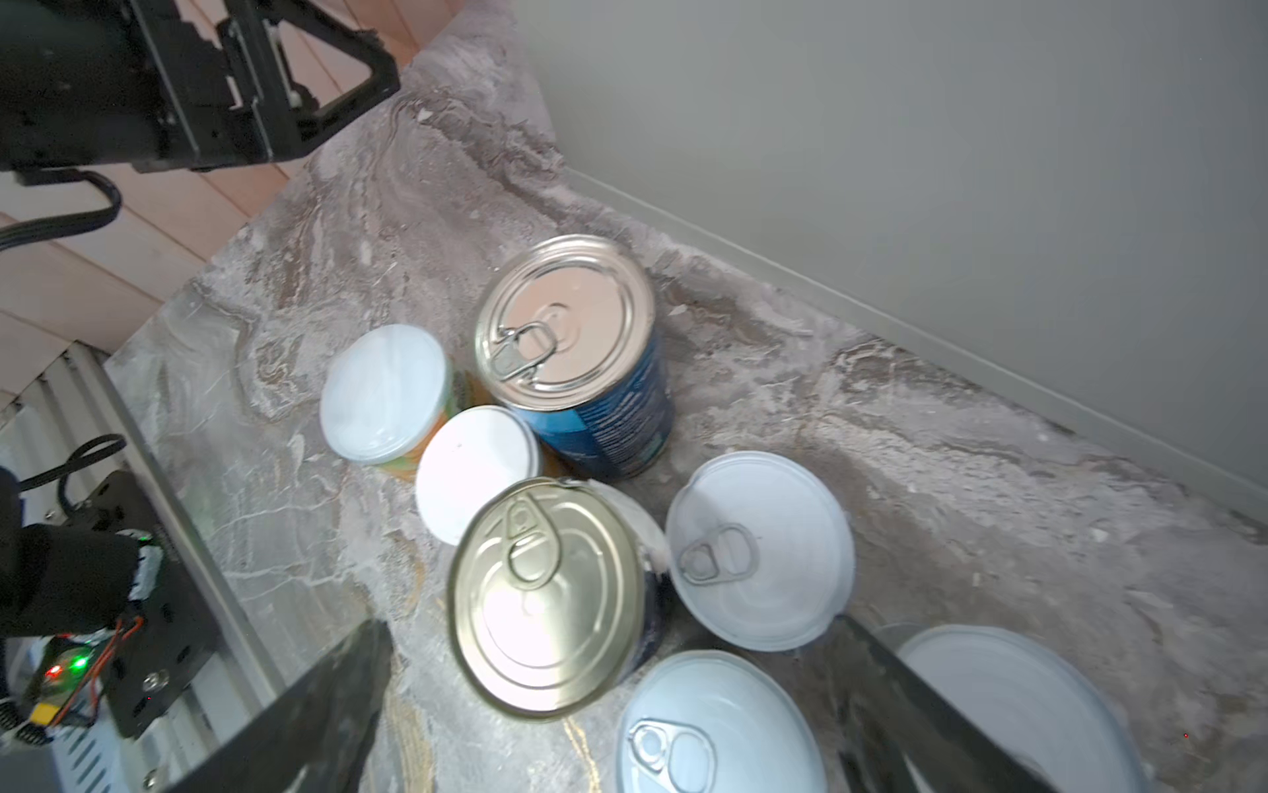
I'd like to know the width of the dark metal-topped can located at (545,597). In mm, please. My estimate is 73 mm.
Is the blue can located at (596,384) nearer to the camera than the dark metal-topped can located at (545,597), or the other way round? The dark metal-topped can sits closer.
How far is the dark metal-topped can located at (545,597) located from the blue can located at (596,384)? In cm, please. About 7.7 cm.
